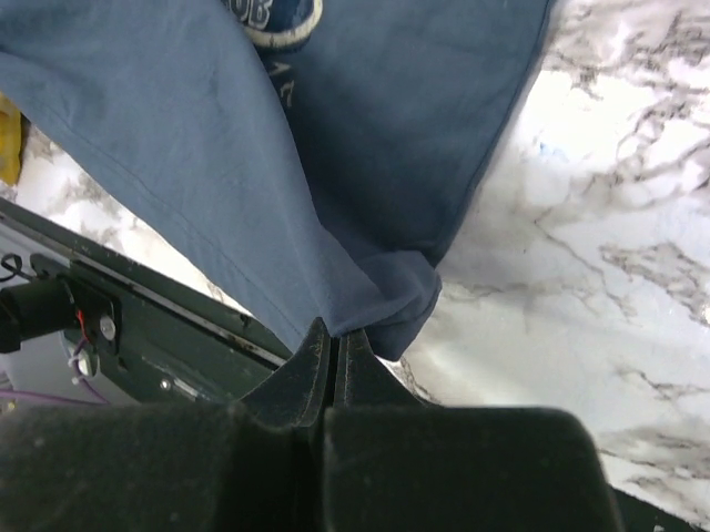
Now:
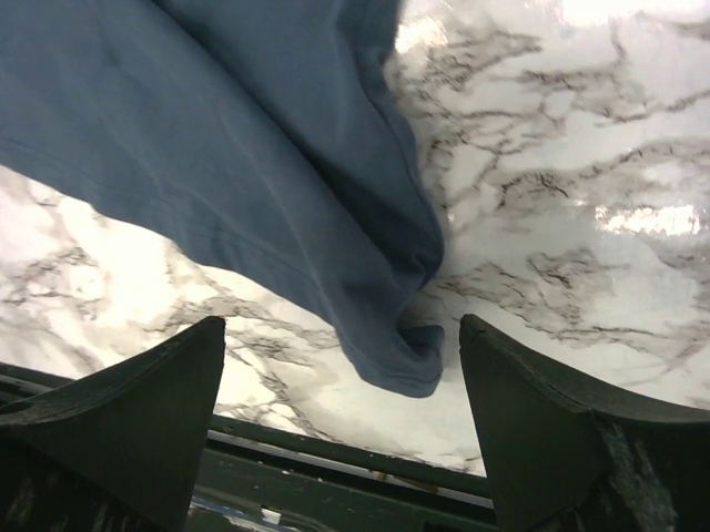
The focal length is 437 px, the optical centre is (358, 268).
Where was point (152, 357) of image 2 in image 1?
on the gripper
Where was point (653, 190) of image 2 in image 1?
out of view
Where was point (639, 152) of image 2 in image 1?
out of view
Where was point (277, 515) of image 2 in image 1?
hidden
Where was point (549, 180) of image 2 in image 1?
out of view
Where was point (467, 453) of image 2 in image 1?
hidden
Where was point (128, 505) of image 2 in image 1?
on the gripper
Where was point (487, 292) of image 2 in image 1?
[657, 273]
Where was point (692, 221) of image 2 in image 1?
out of view
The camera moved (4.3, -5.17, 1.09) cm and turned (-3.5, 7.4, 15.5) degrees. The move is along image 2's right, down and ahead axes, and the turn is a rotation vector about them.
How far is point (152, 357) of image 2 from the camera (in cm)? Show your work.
Same point in image 1: it moves with the camera, so can't triangulate
Depth by eye ≈ 10.5 cm
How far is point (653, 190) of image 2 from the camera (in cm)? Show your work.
Same point in image 1: out of view, so can't triangulate
Depth by eye ≈ 15.3 cm
